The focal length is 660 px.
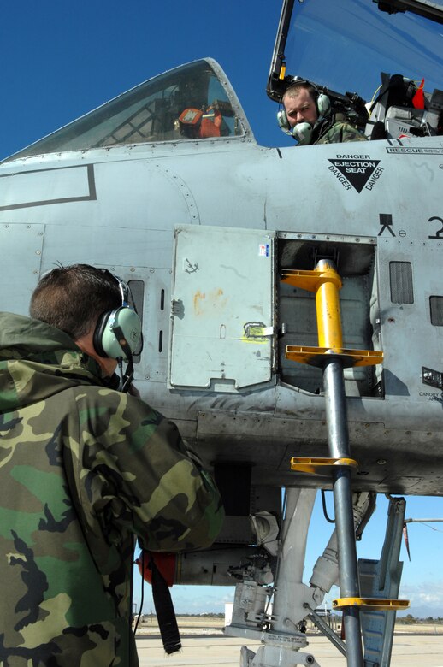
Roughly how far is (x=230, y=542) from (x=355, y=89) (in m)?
4.92

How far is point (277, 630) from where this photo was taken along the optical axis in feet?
15.3

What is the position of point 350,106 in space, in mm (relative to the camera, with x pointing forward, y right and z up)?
(7141, 1391, 2453)

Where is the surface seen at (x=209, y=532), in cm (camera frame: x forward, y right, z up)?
(185, -3, -56)

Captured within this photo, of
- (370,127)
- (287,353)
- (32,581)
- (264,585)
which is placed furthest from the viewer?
(370,127)

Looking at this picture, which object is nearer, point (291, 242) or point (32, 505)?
point (32, 505)

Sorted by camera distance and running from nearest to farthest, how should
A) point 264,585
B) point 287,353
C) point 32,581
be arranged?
point 32,581 → point 287,353 → point 264,585

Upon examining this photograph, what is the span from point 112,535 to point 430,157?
13.4ft

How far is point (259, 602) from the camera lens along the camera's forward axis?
15.2ft

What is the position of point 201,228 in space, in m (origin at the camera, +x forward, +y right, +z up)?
(4.29, -0.13, 0.68)

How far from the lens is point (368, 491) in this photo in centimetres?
534

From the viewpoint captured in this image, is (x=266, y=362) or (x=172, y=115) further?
(x=172, y=115)

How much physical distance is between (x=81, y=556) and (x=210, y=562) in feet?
10.6

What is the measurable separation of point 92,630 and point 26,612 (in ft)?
0.55

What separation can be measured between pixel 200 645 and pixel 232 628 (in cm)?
2344

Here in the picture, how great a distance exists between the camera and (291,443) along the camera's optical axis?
418cm

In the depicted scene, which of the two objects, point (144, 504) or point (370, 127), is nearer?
point (144, 504)

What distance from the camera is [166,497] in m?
1.74

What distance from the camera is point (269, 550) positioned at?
4.83 m

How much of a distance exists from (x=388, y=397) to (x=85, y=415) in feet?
9.10

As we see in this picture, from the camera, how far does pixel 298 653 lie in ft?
14.9

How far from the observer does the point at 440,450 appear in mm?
4289

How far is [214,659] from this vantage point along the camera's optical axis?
17.1 m
